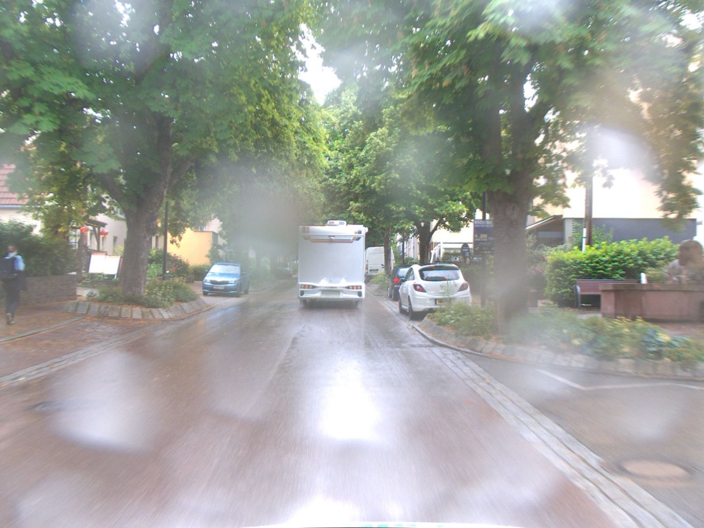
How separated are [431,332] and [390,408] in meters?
7.40

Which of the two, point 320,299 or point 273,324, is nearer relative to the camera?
point 273,324

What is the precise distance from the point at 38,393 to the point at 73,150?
465 inches

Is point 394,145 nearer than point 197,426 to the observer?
No

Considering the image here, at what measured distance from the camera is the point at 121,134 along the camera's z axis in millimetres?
18599

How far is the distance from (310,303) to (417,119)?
7836 mm

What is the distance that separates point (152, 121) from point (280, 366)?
11.8m

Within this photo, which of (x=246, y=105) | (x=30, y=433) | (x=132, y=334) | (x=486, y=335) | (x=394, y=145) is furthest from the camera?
(x=394, y=145)

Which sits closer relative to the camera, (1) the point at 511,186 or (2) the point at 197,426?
(2) the point at 197,426

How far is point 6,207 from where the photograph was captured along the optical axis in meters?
30.5

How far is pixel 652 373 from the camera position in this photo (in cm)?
994

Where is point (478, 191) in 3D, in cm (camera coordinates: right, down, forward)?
(230, -125, 1285)

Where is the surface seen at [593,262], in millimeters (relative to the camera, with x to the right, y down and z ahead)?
(7569, -52, 22271)

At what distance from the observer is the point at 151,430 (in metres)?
6.48

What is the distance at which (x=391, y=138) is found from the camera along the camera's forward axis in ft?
101

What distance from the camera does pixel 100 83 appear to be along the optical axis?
16.6 m

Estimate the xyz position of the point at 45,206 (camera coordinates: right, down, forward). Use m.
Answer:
(-10.51, -1.87, 24.40)

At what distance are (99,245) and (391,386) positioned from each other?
2712 cm

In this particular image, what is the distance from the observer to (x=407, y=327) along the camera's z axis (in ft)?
53.5

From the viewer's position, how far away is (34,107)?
53.0 ft

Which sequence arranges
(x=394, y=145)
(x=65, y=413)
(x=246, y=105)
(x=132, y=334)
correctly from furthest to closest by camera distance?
(x=394, y=145), (x=246, y=105), (x=132, y=334), (x=65, y=413)

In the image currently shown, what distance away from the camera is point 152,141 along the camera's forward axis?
1962 cm

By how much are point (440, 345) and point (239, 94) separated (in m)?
8.21
